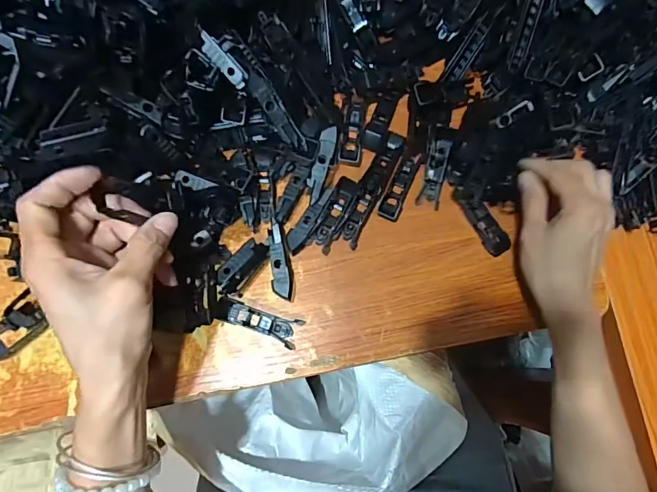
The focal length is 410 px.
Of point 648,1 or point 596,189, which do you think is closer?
point 596,189

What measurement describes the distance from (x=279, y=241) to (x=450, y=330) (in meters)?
0.164

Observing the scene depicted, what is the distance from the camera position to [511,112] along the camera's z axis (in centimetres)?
35.3

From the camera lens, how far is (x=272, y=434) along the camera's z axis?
44.6cm

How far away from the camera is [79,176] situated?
263 millimetres

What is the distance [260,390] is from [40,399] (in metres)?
0.225

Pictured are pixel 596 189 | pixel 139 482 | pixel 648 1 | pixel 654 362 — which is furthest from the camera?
pixel 648 1

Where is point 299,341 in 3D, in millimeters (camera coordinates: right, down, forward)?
(-22, 80, 338)

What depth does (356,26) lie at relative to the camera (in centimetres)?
37.0

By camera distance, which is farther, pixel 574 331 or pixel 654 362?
pixel 654 362

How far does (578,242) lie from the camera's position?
279 mm

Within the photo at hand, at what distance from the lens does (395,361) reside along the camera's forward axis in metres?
0.401

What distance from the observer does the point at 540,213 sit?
30.6cm

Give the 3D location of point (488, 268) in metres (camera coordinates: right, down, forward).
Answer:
(0.143, 0.021, 0.351)

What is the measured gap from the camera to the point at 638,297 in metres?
0.343

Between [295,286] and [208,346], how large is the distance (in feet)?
0.276

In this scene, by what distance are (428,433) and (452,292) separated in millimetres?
162

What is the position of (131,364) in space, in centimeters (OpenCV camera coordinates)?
(-11.3, 7.1, 24.7)

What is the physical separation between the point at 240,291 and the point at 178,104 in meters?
0.146

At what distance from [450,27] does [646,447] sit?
0.402 m

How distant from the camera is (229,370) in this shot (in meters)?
0.333

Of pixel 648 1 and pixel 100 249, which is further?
pixel 648 1

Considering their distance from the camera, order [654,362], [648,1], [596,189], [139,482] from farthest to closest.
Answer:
[648,1]
[654,362]
[596,189]
[139,482]
